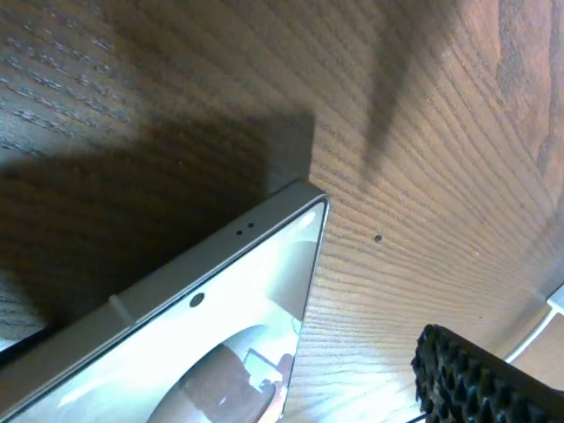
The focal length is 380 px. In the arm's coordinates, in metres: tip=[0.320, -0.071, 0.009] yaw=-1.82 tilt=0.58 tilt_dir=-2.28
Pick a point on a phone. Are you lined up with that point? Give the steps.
Phone: pixel (178, 356)
Where the gripper would land: (233, 330)
Gap right in the picture ≈ -0.016 m
Gap up in the picture ≈ 0.006 m, after correcting for the viewing angle (in raw pixels, the point is below the landing spot)
Picture right, in the arm's axes = (cos(yaw), sin(yaw)) = (cos(-1.82), sin(-1.82)) = (-0.247, -0.969)
Picture up, in the arm's axes = (-sin(yaw), cos(yaw)) = (0.969, -0.247)
Move = gap right × picture right + gap up × picture up = -0.016 × (-0.247, -0.969) + 0.006 × (0.969, -0.247) = (0.010, 0.014) m
Goal = tip + move = (0.320, -0.071) + (0.010, 0.014) = (0.330, -0.057) m
Length of the move = √(0.010² + 0.014²) = 0.017 m
Lined up (within 0.02 m)? 0.017 < 0.02, so yes
